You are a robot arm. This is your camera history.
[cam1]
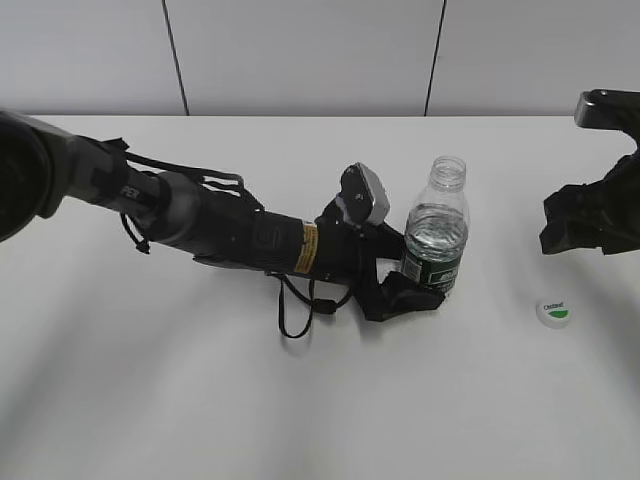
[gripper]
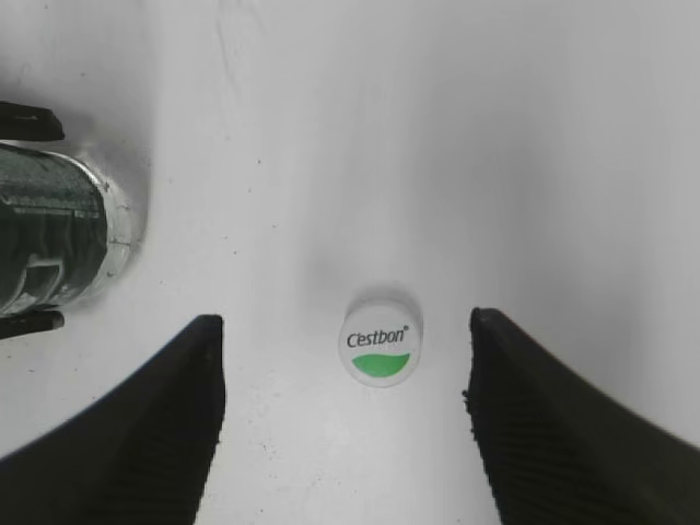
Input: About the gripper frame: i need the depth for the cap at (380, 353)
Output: 19.4 centimeters
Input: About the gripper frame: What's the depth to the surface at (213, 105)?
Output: 21.6 centimeters
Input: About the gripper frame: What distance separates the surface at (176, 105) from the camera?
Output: 21.8 centimeters
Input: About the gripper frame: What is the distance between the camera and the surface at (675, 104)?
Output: 19.5 centimeters
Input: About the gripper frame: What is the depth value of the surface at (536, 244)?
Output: 20.1 centimeters
